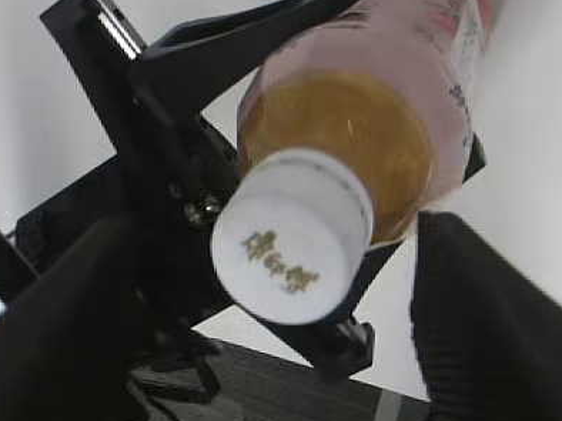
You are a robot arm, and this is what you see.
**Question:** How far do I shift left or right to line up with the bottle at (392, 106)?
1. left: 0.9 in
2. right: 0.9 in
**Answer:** 2

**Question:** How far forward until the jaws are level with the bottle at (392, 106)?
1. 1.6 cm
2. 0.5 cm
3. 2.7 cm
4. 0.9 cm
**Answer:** 3

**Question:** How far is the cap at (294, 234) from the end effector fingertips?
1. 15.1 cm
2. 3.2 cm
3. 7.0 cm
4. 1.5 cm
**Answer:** 4

